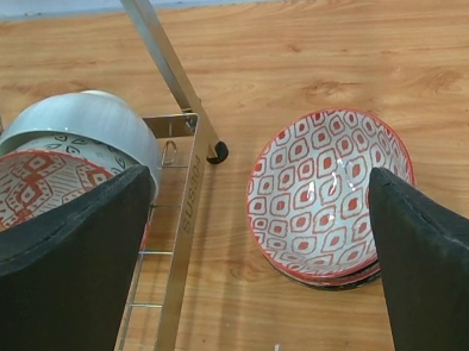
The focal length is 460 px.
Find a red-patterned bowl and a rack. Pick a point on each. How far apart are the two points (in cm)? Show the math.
Red-patterned bowl: at (323, 193), depth ~ 35.6 cm
Rack: at (187, 202), depth ~ 34.4 cm
Difference in the image plane ~ 10.2 cm
Depth difference = 35.6 - 34.4 = 1.2 cm
Total distance = sqrt(difference in the image plane**2 + depth difference**2) = sqrt(10.2**2 + 1.2**2) = 10.3 cm
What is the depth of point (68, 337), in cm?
9.2
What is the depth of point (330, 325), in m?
0.336
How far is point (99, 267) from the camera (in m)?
0.108
